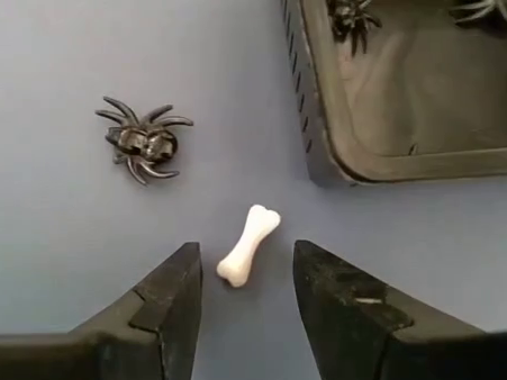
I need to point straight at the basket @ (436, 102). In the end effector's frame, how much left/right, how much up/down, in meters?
0.069 to the right; 0.043 up

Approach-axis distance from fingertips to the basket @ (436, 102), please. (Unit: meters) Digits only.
0.035

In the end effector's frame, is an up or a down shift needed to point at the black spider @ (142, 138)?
up

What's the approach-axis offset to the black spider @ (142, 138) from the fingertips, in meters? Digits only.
0.022

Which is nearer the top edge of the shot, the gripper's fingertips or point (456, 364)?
the gripper's fingertips

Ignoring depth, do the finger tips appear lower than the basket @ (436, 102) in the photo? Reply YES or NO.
YES

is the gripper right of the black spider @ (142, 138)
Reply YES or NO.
YES

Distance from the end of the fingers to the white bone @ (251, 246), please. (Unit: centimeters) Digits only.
0.6

